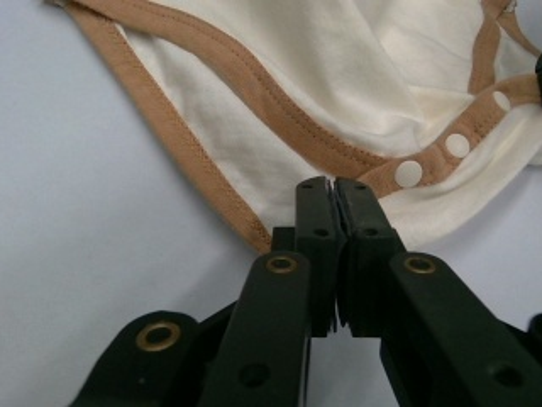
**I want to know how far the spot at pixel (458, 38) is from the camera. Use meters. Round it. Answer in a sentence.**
The z-distance from the camera to the spot at pixel (458, 38) is 0.17 m.

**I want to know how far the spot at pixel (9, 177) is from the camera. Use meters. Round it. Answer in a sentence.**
The z-distance from the camera to the spot at pixel (9, 177) is 0.11 m.

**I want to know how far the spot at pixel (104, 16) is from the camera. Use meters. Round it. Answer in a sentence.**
The z-distance from the camera to the spot at pixel (104, 16) is 0.13 m.

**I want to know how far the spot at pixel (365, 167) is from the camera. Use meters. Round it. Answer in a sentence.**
The z-distance from the camera to the spot at pixel (365, 167) is 0.11 m.

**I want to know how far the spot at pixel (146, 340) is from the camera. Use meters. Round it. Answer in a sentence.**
The z-distance from the camera to the spot at pixel (146, 340) is 0.06 m.

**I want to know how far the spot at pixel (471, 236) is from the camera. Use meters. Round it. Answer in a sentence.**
The z-distance from the camera to the spot at pixel (471, 236) is 0.12 m.

